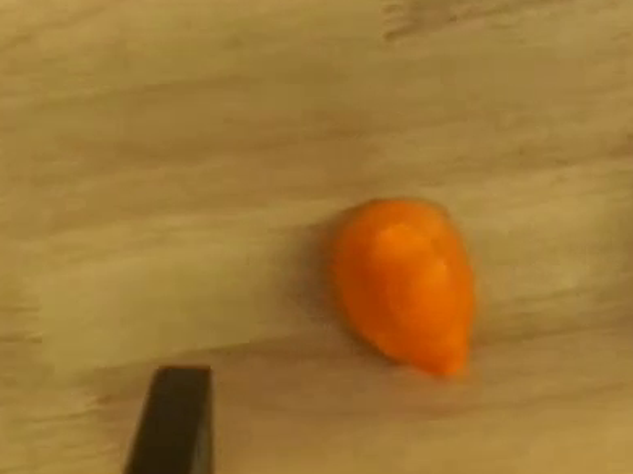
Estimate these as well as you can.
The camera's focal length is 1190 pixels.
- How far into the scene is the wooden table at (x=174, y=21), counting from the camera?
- About 32.5 cm
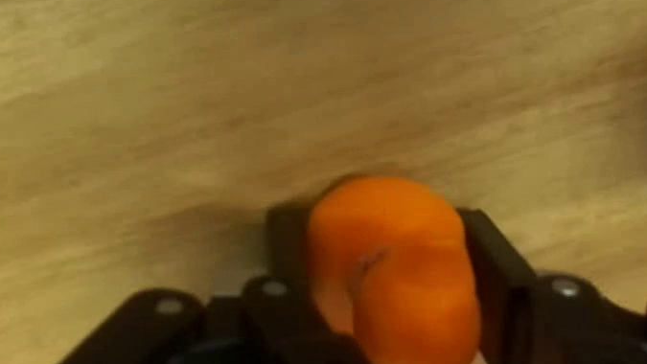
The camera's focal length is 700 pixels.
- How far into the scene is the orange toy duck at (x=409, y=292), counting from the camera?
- About 13.8 cm
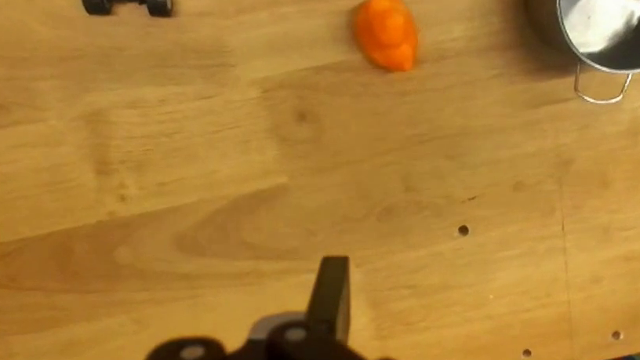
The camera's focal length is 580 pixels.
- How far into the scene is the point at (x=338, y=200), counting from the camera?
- About 43.5 cm
